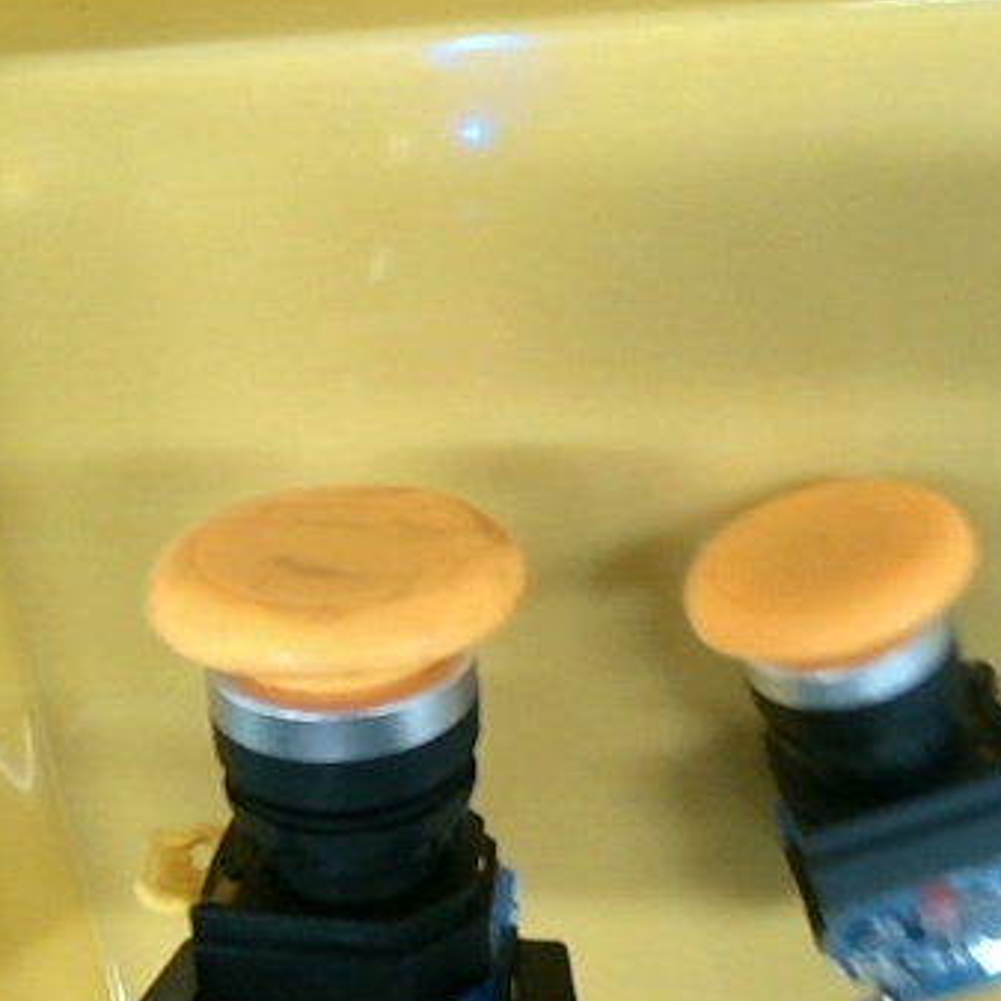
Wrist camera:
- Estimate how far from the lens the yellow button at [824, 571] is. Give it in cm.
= 15.5
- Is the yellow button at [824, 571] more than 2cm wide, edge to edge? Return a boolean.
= True
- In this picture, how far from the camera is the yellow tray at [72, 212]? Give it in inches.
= 6.3
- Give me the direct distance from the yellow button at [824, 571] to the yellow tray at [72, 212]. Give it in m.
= 0.116
